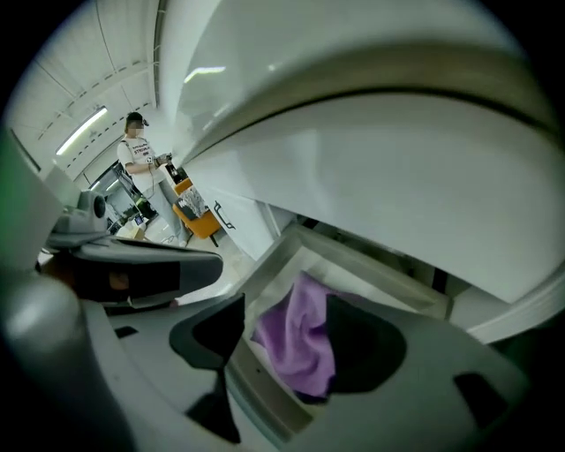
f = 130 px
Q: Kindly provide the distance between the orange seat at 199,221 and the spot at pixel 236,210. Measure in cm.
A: 87.8 cm.
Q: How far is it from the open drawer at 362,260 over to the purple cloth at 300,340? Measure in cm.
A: 12.8 cm.
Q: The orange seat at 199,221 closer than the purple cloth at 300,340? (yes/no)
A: No.
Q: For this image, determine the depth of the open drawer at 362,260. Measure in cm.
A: 15.3 cm.
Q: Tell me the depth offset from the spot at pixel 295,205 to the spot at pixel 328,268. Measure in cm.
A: 9.0 cm.
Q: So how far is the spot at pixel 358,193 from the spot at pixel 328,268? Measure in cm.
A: 17.6 cm.
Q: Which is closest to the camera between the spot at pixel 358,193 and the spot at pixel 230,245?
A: The spot at pixel 358,193.
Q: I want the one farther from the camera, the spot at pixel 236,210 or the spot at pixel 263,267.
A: The spot at pixel 236,210.
